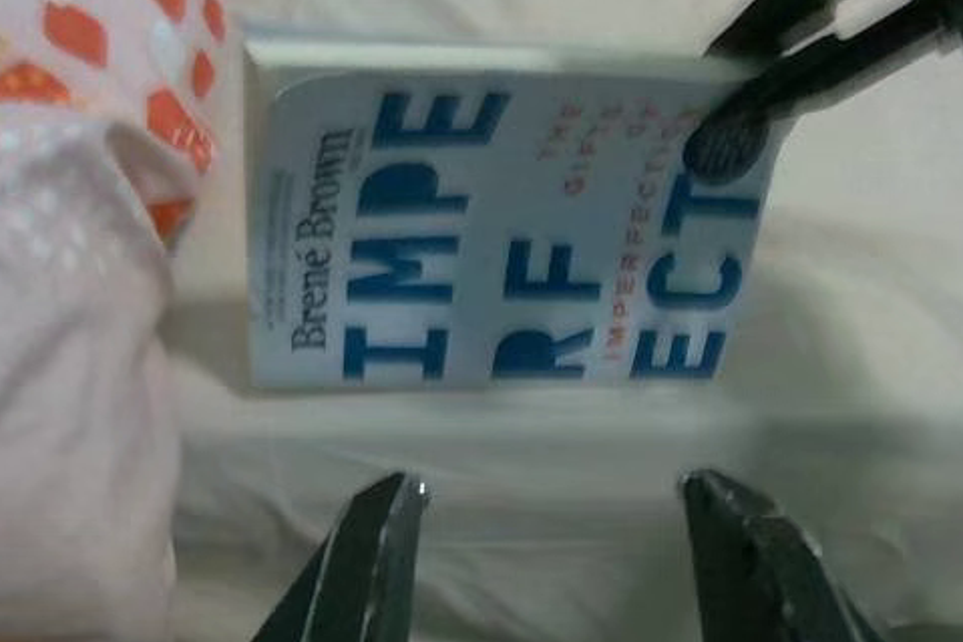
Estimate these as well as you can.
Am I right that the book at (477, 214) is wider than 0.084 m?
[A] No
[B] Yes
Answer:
B
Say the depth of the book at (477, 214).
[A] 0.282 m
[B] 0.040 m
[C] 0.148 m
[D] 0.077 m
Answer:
A
